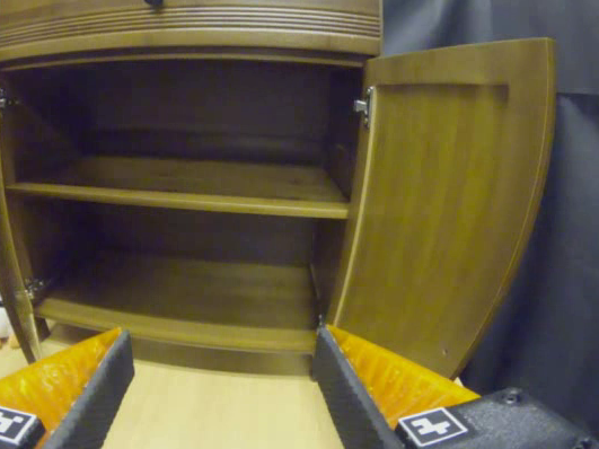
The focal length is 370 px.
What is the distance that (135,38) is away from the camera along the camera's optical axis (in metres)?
0.35

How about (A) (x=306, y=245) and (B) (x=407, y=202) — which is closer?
(B) (x=407, y=202)

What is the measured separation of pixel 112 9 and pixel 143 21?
2.07 inches

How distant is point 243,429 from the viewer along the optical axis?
19.78 inches

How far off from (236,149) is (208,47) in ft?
1.36

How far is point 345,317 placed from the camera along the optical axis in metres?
0.51

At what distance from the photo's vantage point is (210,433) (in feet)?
1.57

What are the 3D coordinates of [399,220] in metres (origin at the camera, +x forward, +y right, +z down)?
(0.362, 0.104, -0.003)

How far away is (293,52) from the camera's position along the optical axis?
388mm

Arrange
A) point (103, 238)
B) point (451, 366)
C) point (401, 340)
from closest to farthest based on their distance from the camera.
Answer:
point (451, 366) → point (401, 340) → point (103, 238)

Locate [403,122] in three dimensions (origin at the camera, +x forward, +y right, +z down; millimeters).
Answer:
(337, 107, -111)

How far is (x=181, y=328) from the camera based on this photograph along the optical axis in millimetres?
585

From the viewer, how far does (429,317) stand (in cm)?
29.1

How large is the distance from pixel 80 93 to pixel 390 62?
66.0 cm

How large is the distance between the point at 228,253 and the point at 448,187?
0.68m

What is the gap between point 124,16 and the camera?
0.34 m

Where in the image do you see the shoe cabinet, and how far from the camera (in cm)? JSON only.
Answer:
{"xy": [188, 120], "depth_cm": 73.9}

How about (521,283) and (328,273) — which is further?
(521,283)
